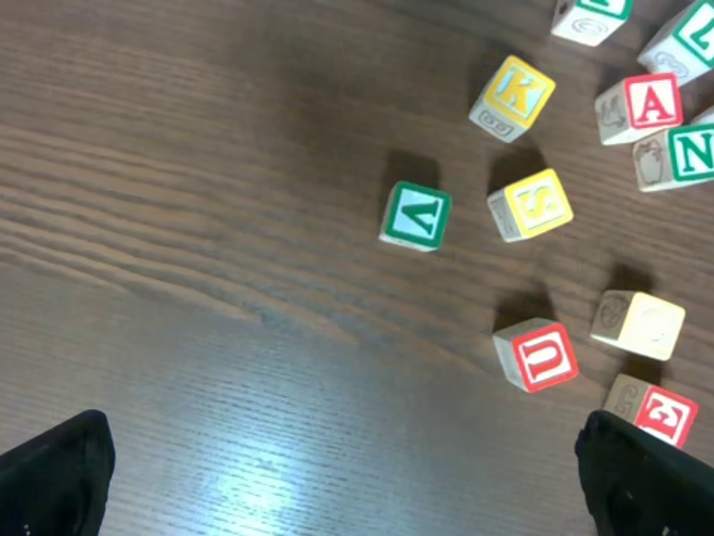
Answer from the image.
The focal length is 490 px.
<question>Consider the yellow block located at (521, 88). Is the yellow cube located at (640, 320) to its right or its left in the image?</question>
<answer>right</answer>
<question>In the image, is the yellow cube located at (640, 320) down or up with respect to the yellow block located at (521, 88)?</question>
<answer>down</answer>
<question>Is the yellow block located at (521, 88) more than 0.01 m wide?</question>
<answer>Yes</answer>
